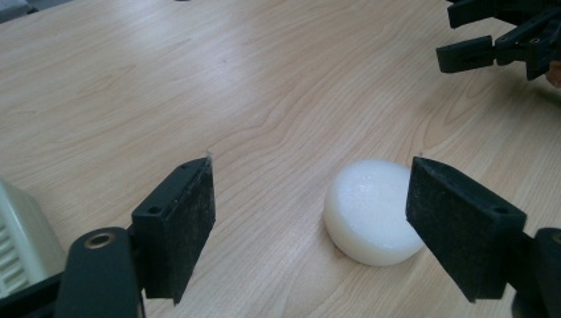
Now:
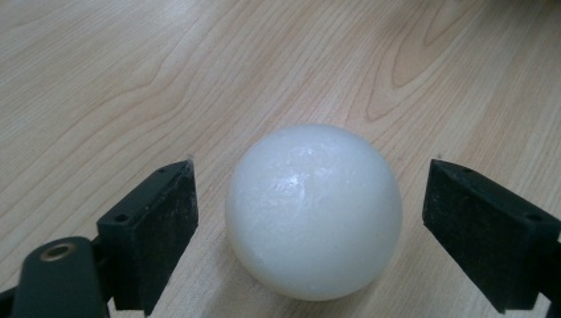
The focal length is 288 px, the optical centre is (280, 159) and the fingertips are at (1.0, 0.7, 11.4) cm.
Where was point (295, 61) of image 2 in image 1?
[358, 124]
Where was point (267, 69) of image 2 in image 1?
[340, 127]
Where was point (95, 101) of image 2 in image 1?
[225, 132]
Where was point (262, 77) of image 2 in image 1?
[336, 131]
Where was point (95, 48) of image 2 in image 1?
[223, 100]
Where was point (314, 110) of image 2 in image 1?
[371, 156]
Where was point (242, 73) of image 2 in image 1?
[323, 127]
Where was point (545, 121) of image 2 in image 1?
[528, 181]
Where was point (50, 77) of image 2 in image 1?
[194, 114]
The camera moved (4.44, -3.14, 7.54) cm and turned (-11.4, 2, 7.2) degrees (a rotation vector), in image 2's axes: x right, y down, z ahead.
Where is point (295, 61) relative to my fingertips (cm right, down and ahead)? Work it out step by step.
Match in image 1: (358, 124)
Lens distortion: small
Without the rotation = (358, 124) rotated by (11.4, -2, -7.2) degrees = (342, 55)
Shift in x = 342 - 295 = 47 px
Pixels from centre = 342 - 280 = 62 px
Depth = (focal length * move right - pixels from centre * move ahead) / shift = (288 * 4.44 - 62 * 7.54) / 47 = (1278.72 - 467.48) / 47 = 811.24 / 47 = 17.3 cm
Right of the camera = (x - centre x) * depth / focal length = (295 - 280) * 17.3 / 288 = 0.9 cm
Down from the camera = (y - centre y) * depth / focal length = (61 - 159) * 17.3 / 288 = -5.9 cm
From the fingertips = (right, down, depth) - fingertips = (0.9, -5.9, 17.3) - (1.0, 0.7, 11.4) = (-0.1, -6.6, 5.9) cm
Between the fingers? no
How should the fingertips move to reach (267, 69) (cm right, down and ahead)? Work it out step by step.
Match in image 1: (340, 127)
Lens distortion: small
Without the rotation = (340, 127) rotated by (11.4, -2, -7.2) degrees = (324, 60)
Shift in x = 324 - 267 = 57 px
Pixels from centre = 324 - 280 = 44 px
Depth = (focal length * move right - pixels from centre * move ahead) / shift = (288 * 4.44 - 44 * 7.54) / 57 = (1278.72 - 331.76) / 57 = 946.96 / 57 = 16.6 cm
Right of the camera = (x - centre x) * depth / focal length = (267 - 280) * 16.6 / 288 = -0.7 cm
Down from the camera = (y - centre y) * depth / focal length = (69 - 159) * 16.6 / 288 = -5.2 cm
From the fingertips = (right, down, depth) - fingertips = (-0.7, -5.2, 16.6) - (1.0, 0.7, 11.4) = (-1.7, -5.9, 5.2) cm
Between the fingers? no
